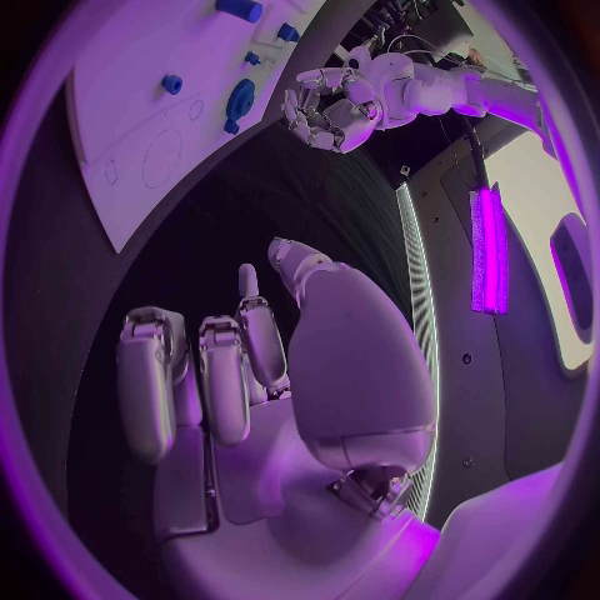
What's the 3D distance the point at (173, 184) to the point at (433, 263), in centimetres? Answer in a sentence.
The straight-line distance between the point at (173, 184) and the point at (433, 263) is 228 centimeters.
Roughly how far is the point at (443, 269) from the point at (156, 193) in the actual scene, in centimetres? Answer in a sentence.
The distance separating the point at (443, 269) and the point at (156, 193) is roughly 222 centimeters.
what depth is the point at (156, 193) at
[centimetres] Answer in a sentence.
The point at (156, 193) is at a depth of 16 centimeters.
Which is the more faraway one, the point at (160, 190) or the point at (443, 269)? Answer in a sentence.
As for the point at (160, 190) and the point at (443, 269), the farther away is the point at (443, 269).
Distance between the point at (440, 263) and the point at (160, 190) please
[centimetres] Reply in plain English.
Straight-line distance, the point at (440, 263) to the point at (160, 190): 225 centimeters.
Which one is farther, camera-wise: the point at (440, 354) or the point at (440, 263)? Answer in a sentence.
Of the pair the point at (440, 354) and the point at (440, 263), the one farther out is the point at (440, 263).
